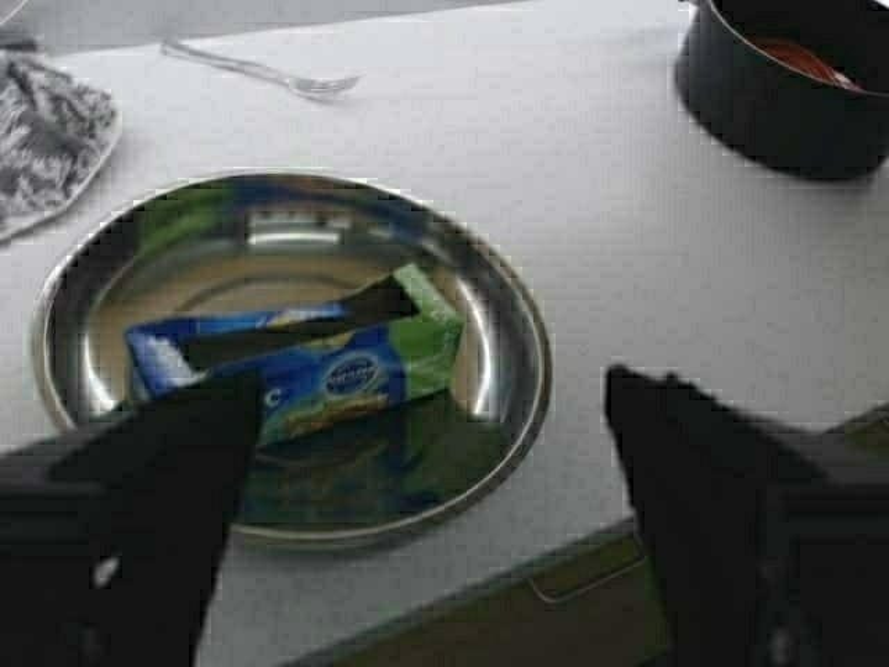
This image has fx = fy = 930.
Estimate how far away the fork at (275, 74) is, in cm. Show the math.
Actual size ~ 14.2 cm
Endpoints: (164, 53), (348, 89)
Apparent size = sqrt((348 - 164)**2 + (89 - 53)**2) = 187 px
Depth = focal length * actual size / apparent size = 930 * 14.2 / 187 = 70.6 cm
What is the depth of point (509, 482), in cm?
52.3
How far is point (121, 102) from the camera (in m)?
0.665
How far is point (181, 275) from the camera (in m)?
0.566
